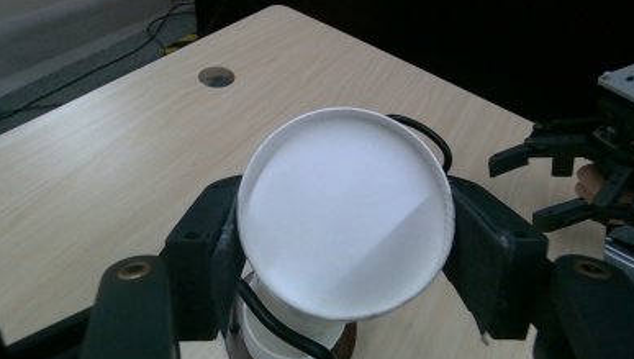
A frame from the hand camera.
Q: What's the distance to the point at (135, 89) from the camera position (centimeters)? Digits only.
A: 44.2
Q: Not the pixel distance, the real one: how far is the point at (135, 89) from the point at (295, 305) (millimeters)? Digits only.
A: 452
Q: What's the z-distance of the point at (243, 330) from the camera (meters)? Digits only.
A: 0.256
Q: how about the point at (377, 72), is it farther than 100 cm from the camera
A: no
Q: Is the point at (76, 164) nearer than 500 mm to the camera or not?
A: yes
